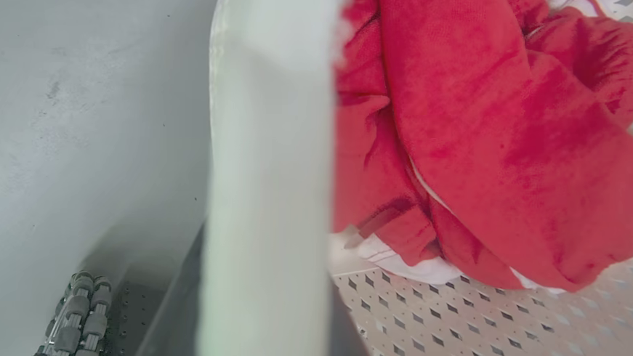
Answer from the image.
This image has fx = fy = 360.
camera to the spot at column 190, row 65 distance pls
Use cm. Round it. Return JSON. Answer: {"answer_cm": 40}
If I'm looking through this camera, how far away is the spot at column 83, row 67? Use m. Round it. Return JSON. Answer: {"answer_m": 0.35}
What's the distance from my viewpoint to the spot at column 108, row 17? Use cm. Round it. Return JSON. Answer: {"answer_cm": 35}
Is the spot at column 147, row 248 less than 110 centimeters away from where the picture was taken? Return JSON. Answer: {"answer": true}
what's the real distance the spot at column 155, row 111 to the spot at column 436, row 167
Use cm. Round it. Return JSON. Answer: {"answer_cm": 32}
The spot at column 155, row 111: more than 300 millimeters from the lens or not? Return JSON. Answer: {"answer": true}
